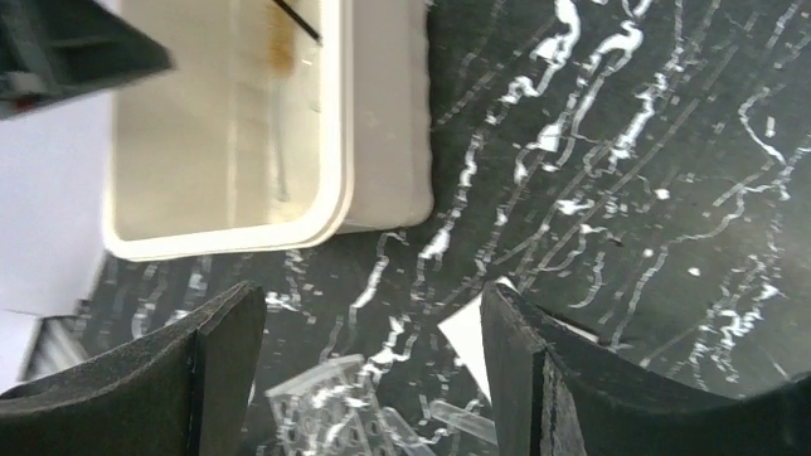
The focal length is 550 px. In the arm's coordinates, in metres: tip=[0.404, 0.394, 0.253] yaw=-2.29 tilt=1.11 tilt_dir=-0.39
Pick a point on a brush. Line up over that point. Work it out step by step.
Brush: pixel (280, 74)
Where the gripper would land: (585, 298)
Gap right in the image ≈ -0.256 m
Gap up in the image ≈ 0.207 m
Image right, in the arm's axes = (cos(yaw), sin(yaw)) = (cos(-2.29), sin(-2.29)) = (-0.659, -0.752)
Image up, in the arm's axes = (-sin(yaw), cos(yaw)) = (0.752, -0.659)
Move = gap right * image right + gap up * image up = -0.256 * (-0.659, -0.752) + 0.207 * (0.752, -0.659) = (0.324, 0.056) m
New position = tip + move = (0.404, 0.394) + (0.324, 0.056) = (0.728, 0.450) m
Length of the move = sqrt(0.324^2 + 0.056^2) = 0.329 m
Lined up to begin with (within 0.02 m)? 0.329 >= 0.02, so no
